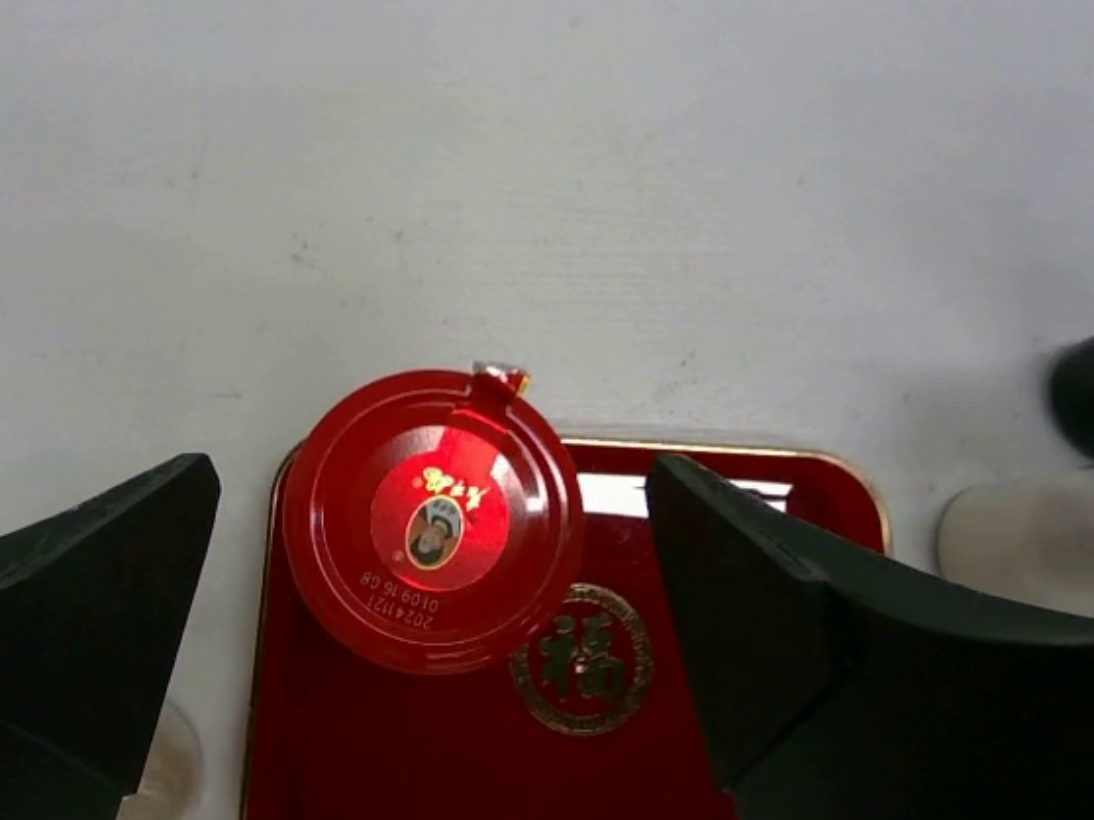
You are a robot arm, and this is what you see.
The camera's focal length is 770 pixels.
measured depth of the red tray seen at (565, 744) (meters): 0.283
the red-capped jar seen at (434, 518) breadth (meters): 0.064
the red-capped jar seen at (434, 518) distance from viewpoint (meters): 0.164
